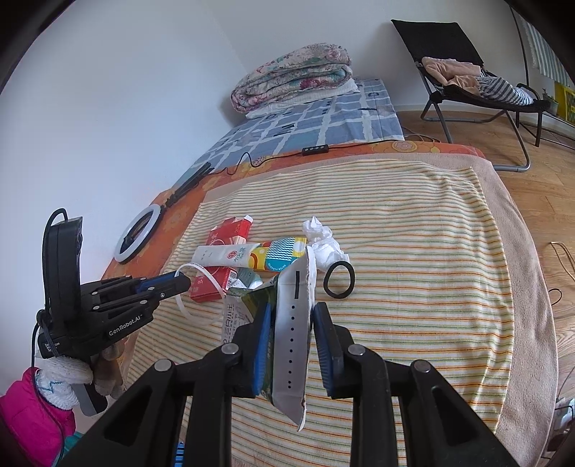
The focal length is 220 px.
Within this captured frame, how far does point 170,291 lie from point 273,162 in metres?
0.464

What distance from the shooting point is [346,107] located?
77.6cm

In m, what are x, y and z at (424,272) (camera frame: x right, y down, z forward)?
(0.158, 0.027, 0.221)

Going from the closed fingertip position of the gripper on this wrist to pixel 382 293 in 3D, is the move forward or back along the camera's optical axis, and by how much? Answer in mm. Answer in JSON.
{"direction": "forward", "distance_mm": 99}

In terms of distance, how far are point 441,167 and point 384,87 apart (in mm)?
980

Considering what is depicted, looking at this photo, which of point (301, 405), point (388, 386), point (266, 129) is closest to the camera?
point (388, 386)

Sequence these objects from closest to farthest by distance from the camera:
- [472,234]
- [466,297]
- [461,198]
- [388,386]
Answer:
[388,386]
[466,297]
[472,234]
[461,198]

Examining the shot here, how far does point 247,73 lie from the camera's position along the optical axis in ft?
4.516

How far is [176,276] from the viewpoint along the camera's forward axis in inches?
8.71

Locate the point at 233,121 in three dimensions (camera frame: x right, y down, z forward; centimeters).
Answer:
(-38.3, -88.5, 131.1)

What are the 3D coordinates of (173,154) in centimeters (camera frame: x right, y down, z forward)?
(-58.8, -48.7, 94.0)

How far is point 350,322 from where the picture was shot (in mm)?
222

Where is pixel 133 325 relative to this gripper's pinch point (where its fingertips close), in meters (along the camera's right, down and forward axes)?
(-0.125, 0.024, 0.008)

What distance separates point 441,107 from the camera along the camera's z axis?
113.0 cm

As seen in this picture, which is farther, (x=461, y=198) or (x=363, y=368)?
(x=461, y=198)

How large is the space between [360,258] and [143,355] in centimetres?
38.1

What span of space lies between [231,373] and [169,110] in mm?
1268

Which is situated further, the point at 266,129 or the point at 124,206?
the point at 266,129

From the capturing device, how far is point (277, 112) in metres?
1.102

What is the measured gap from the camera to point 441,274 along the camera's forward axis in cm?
21.1

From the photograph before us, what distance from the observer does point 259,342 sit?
8.3 centimetres

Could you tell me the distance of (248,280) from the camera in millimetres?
294

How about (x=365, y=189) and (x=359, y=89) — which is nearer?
(x=365, y=189)

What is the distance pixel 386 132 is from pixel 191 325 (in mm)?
654

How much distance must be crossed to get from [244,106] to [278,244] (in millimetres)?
1262

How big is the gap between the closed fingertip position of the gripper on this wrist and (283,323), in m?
0.021

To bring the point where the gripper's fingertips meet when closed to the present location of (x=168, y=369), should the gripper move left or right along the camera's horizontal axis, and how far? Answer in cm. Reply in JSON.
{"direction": "left", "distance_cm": 4.4}
